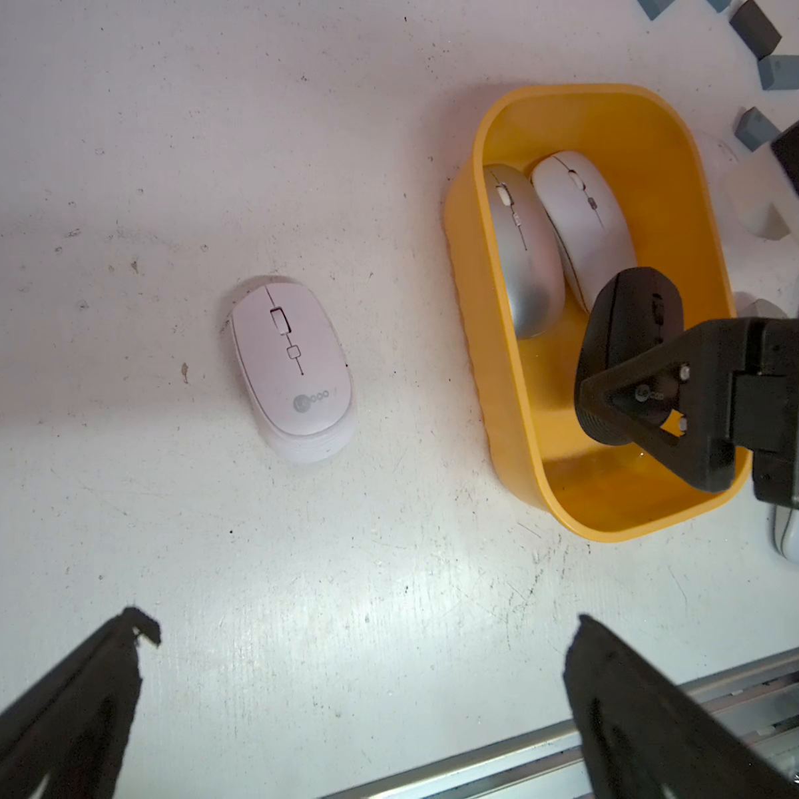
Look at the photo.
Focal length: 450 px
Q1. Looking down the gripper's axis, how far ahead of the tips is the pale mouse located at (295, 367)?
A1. 6.4 in more.

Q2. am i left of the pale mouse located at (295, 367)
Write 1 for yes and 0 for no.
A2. 0

